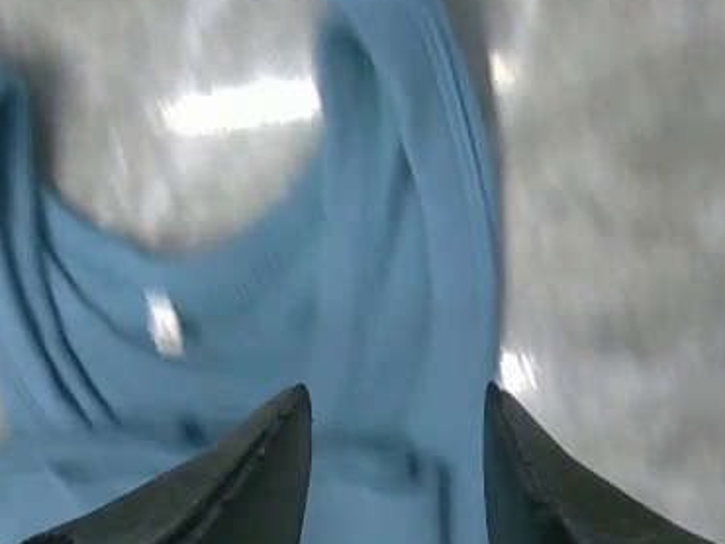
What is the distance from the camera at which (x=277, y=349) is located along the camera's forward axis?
0.271 metres

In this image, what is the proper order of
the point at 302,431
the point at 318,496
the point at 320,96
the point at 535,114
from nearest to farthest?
the point at 302,431
the point at 535,114
the point at 320,96
the point at 318,496

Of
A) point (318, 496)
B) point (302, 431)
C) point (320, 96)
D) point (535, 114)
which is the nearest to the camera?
point (302, 431)

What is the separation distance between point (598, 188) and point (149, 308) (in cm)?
16.4

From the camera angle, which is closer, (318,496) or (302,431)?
(302,431)

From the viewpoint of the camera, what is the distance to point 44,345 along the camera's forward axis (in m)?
0.308

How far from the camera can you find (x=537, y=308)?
23.5 cm

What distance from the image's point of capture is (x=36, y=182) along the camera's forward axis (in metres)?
0.294

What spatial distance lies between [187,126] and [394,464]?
13.6 cm

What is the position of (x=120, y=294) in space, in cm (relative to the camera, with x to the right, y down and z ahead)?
(-8.9, 0.9, 29.0)

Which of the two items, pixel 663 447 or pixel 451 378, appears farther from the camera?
pixel 451 378

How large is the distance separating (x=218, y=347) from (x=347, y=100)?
0.099m

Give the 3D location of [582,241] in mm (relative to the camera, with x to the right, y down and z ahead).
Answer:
(66, -9, 226)

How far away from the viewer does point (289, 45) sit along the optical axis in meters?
0.250

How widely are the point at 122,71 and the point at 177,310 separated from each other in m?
0.085

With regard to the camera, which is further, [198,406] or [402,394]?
[198,406]

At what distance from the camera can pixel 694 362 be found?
8.68 inches

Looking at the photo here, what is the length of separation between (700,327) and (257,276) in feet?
0.474

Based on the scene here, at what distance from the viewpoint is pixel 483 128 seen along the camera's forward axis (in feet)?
0.756

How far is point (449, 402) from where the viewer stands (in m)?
0.252

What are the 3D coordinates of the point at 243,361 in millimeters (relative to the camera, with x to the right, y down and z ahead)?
(-42, 32, 276)

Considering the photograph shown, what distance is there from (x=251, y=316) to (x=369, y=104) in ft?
0.277

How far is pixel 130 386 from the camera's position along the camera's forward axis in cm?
29.7
